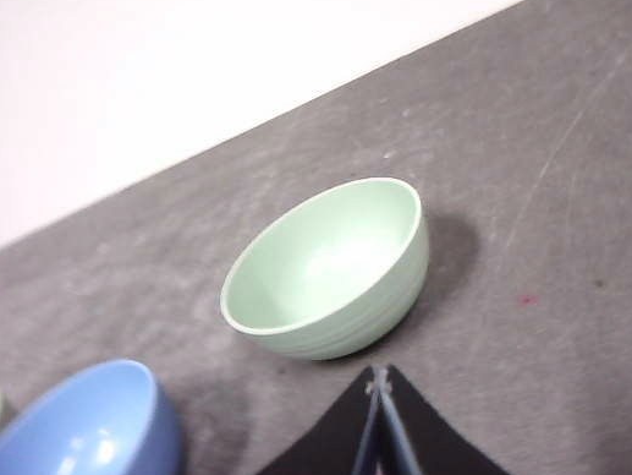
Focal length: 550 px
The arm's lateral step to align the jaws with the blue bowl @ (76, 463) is nineteen centimetres left.
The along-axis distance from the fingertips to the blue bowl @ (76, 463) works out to seventeen centimetres.
